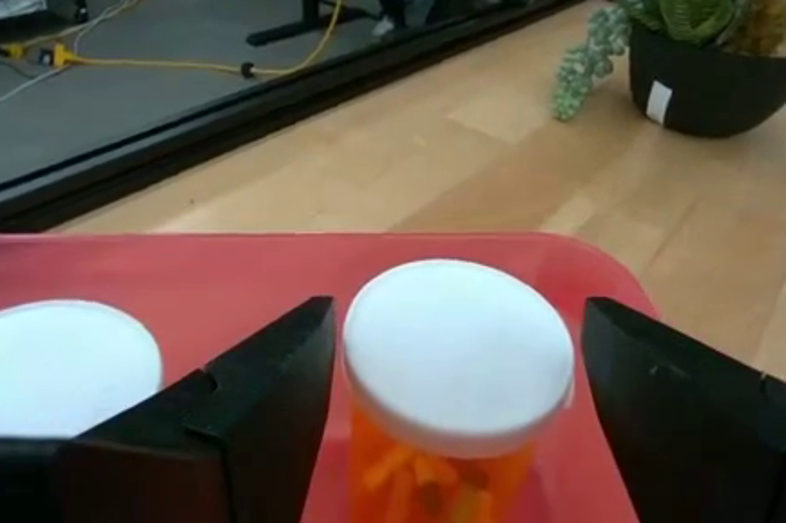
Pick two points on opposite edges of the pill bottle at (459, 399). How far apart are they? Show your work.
Actual size ≈ 3.7 cm
Edge pixels: (354, 399), (569, 399)
Size in pixels = 569 − 354 = 215 px
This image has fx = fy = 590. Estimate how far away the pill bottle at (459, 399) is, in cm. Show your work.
Depth = focal length × actual size / size in pixels = 590 × 3.7 / 215 = 10.2 cm
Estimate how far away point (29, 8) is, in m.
2.398
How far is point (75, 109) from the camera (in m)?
1.968
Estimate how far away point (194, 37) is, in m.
2.608
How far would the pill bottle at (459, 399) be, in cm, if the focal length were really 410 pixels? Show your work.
Depth = focal length × actual size / size in pixels = 410 × 3.7 / 215 = 7.1 cm
